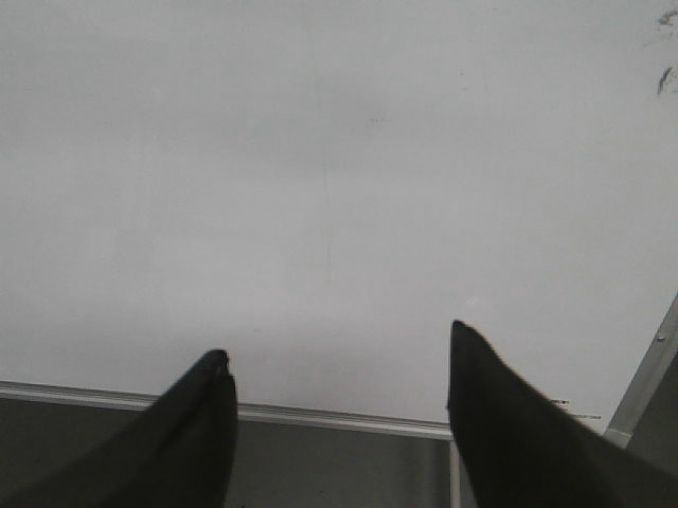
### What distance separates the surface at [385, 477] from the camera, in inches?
41.0

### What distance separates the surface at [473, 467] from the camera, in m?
0.101

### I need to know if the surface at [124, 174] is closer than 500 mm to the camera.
yes

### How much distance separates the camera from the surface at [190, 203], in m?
0.335

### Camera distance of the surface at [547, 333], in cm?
37.2

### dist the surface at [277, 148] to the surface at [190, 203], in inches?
2.7

